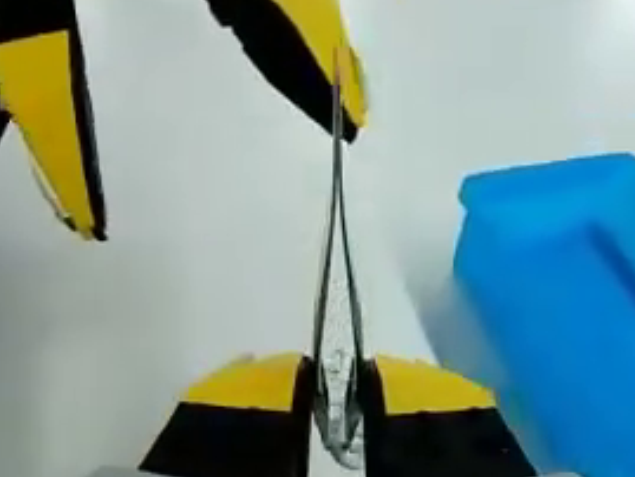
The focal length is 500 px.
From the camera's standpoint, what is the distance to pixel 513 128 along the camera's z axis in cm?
34.7

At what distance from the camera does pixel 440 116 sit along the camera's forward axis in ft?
1.16

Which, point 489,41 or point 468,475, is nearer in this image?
point 468,475

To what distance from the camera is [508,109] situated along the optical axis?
0.37m

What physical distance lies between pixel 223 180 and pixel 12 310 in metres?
0.14

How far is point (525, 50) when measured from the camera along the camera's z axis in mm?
455

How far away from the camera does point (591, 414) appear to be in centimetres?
18.6

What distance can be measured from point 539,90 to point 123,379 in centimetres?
38.7

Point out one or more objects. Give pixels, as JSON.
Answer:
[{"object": "tweezers", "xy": [336, 242]}]

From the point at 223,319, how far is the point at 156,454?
5.98 inches

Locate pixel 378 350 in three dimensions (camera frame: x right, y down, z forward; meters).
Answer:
(0.026, 0.050, 0.216)

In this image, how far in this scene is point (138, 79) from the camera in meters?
0.37

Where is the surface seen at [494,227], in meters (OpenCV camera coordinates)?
(0.073, -0.003, 0.198)

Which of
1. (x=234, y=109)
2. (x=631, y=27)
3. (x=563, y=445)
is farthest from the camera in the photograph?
(x=631, y=27)

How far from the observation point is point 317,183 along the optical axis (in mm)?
295

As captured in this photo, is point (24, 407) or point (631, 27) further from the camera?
point (631, 27)

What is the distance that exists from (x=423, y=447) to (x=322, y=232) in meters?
0.19

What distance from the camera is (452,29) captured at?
1.569 ft
